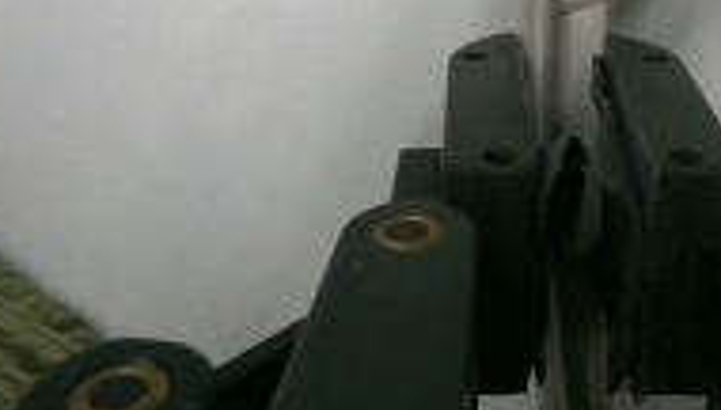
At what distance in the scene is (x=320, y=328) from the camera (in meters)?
0.068

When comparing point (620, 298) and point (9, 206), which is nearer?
point (620, 298)

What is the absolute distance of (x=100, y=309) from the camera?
14.3 cm

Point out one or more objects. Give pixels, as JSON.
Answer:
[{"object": "hanger bar", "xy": [571, 43]}]

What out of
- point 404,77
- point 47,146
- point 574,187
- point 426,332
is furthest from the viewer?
point 47,146

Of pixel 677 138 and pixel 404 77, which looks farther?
pixel 404 77

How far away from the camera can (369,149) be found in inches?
4.91

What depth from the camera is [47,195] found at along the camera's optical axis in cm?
14.9

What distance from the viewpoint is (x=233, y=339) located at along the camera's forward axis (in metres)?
0.133

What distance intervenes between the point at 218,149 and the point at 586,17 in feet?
0.213

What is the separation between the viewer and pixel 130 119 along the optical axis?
0.468ft

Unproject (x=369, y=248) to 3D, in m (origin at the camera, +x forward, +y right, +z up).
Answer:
(0.076, 0.001, -0.004)

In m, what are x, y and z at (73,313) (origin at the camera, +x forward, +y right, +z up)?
(0.146, -0.045, -0.017)

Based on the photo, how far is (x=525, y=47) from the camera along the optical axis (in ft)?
0.321

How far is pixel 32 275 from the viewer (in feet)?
0.490

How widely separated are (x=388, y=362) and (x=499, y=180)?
25 millimetres

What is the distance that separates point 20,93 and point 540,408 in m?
0.106

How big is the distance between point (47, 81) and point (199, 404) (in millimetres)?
101
